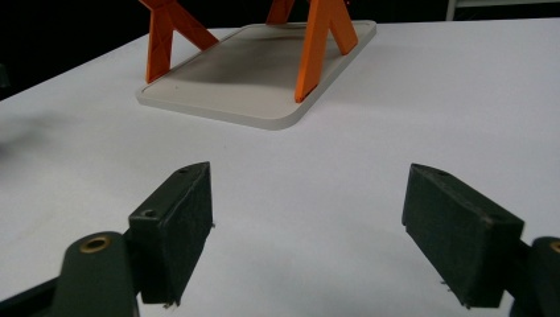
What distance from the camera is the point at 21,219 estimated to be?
234 millimetres

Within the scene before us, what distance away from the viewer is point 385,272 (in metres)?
0.145

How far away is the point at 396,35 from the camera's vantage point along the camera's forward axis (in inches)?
14.75

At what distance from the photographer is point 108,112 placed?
0.365m

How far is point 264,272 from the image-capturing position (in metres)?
0.157

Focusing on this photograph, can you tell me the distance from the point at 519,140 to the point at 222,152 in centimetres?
22.2

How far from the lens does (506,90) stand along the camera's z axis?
239 mm

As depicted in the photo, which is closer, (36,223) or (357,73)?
(36,223)

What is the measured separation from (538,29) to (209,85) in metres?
0.371

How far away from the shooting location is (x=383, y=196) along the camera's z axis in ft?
0.594

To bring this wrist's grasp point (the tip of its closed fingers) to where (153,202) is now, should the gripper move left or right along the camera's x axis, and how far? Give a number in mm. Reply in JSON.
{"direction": "left", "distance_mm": 42}

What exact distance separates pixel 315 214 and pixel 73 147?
28.7 cm

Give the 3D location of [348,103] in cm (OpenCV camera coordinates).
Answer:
(6.5, -5.3, 27.1)

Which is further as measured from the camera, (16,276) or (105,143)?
(105,143)

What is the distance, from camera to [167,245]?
6.9 cm

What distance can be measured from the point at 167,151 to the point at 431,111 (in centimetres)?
23.6

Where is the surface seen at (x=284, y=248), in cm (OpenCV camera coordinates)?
(0.3, 5.2, 16.6)

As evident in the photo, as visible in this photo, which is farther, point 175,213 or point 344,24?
point 344,24

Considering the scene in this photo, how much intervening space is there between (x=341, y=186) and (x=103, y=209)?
184mm

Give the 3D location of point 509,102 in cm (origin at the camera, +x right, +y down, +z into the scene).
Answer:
(18.3, -4.6, 22.7)

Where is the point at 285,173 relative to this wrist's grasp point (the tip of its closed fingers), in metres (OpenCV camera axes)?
(-0.004, 0.002, 0.102)

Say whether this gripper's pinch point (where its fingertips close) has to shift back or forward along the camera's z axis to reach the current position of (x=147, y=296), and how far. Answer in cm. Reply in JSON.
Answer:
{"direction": "back", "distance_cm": 4.1}

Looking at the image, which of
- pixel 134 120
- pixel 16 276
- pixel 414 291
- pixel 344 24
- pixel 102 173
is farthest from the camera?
pixel 134 120

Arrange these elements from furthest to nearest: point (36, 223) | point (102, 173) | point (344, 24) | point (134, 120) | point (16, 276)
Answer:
point (134, 120) → point (344, 24) → point (102, 173) → point (36, 223) → point (16, 276)

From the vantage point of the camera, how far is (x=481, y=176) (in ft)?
0.583

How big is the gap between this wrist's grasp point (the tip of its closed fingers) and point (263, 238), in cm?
7.6

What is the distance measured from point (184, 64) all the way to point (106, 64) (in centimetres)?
23.4
